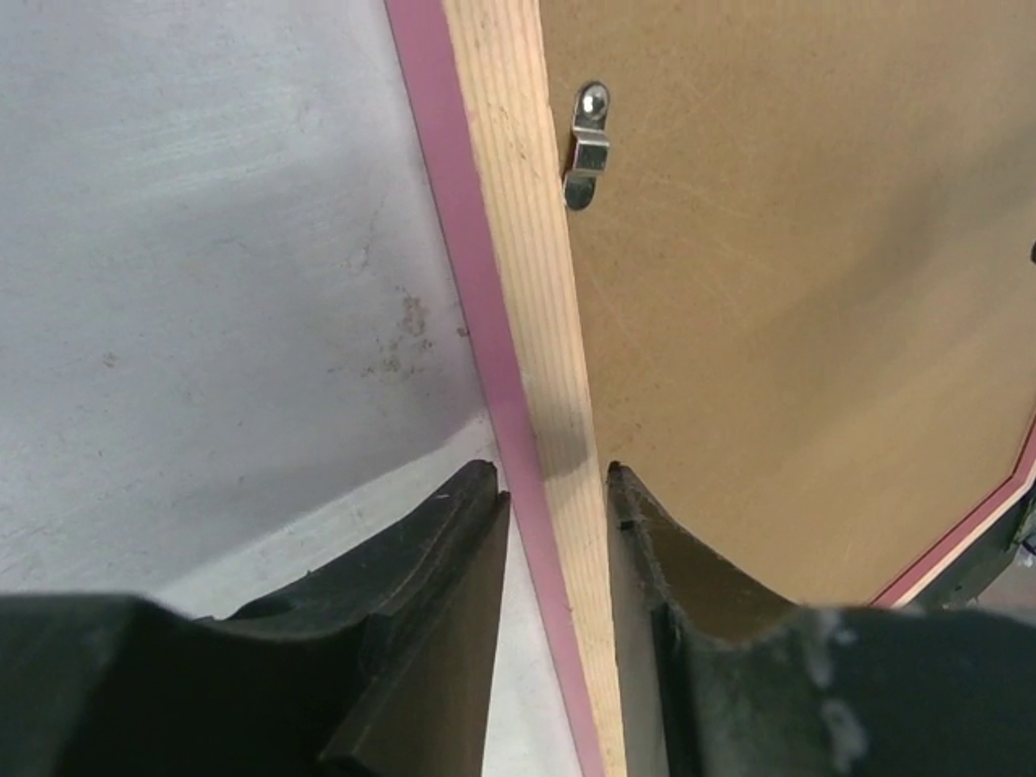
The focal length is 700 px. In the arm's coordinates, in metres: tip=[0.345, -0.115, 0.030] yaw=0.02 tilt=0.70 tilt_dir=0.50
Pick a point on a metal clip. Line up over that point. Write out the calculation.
Metal clip: at (586, 165)
Where the gripper would land: (516, 443)
Gap right in the image ≈ 0.019 m
Gap up in the image ≈ 0.060 m
Image right, in the arm's axes = (cos(yaw), sin(yaw)) = (cos(0.02), sin(0.02)) = (1.000, 0.020)
Image up, in the arm's axes = (-sin(yaw), cos(yaw)) = (-0.020, 1.000)
Move = gap right × image right + gap up × image up = 0.019 × (1.000, 0.020) + 0.060 × (-0.020, 1.000) = (0.018, 0.060) m
New position = tip + move = (0.345, -0.115) + (0.018, 0.060) = (0.363, -0.055) m
Distance to move = √(0.018² + 0.060²) = 0.063 m
Lined up to begin with (within 0.02 m)? 0.063 ≥ 0.02, so no
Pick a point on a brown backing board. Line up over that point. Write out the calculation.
Brown backing board: at (858, 141)
Where the gripper would land: (516, 443)
Gap right in the image ≈ 0.114 m
Gap up in the image ≈ 0.051 m
Image right, in the arm's axes = (cos(yaw), sin(yaw)) = (cos(0.02), sin(0.02)) = (1.000, 0.020)
Image up, in the arm's axes = (-sin(yaw), cos(yaw)) = (-0.020, 1.000)
Move = gap right × image right + gap up × image up = 0.114 × (1.000, 0.020) + 0.051 × (-0.020, 1.000) = (0.113, 0.053) m
New position = tip + move = (0.345, -0.115) + (0.113, 0.053) = (0.458, -0.062) m
Distance to move = √(0.113² + 0.053²) = 0.125 m
Lined up to begin with (within 0.02 m)? 0.125 ≥ 0.02, so no
